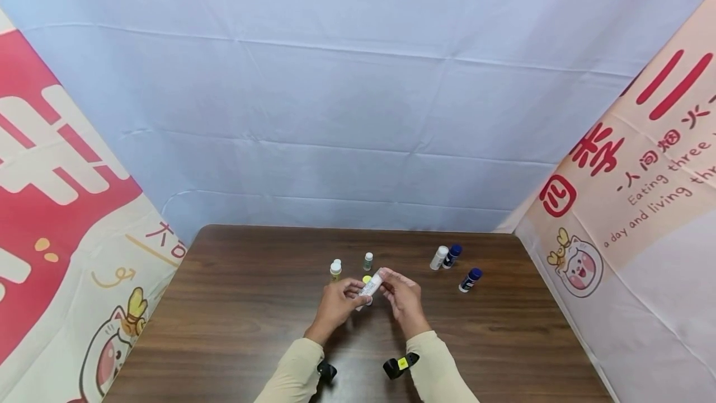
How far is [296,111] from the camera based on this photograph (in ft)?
1.731

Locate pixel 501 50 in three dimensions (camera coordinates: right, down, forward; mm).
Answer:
(245, -273, 437)

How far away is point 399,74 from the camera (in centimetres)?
47.2

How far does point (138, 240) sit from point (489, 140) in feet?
2.789

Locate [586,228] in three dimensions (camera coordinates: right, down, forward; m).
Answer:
(0.500, 0.064, 0.568)

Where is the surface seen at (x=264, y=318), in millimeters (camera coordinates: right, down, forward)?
(-209, 314, 643)

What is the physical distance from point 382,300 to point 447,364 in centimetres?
26.0

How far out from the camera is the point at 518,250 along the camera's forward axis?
2.618 ft

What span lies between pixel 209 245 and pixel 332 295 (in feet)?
1.624

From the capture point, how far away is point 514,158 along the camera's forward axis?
60.7 centimetres

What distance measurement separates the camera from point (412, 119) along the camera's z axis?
53.4cm

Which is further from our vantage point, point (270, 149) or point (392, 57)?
point (270, 149)

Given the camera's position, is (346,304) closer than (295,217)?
Yes

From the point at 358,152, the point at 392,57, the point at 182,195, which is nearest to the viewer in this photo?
the point at 392,57

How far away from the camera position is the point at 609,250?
51.9cm

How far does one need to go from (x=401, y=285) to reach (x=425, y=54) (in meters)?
0.464

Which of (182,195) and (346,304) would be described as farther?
(182,195)

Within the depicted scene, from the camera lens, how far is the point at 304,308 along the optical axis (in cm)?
66.7

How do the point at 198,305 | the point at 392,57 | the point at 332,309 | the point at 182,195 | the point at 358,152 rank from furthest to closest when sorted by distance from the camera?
the point at 182,195 > the point at 198,305 > the point at 358,152 > the point at 332,309 > the point at 392,57

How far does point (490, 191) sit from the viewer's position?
700 mm

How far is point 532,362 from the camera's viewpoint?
1.900 feet

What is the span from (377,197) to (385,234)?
19.9 centimetres

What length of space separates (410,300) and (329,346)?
25.2 cm
